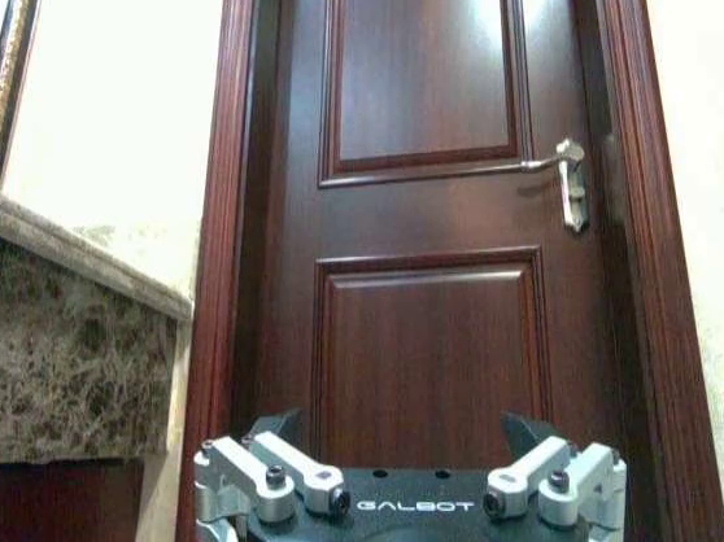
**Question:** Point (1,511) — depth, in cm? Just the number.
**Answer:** 50.8

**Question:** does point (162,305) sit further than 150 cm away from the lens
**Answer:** No

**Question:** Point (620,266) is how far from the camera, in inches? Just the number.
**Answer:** 28.8

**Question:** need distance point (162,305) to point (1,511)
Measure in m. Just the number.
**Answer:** 0.291

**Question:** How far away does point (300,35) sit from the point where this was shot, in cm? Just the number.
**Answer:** 106.0

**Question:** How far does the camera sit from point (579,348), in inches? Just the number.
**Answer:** 30.1

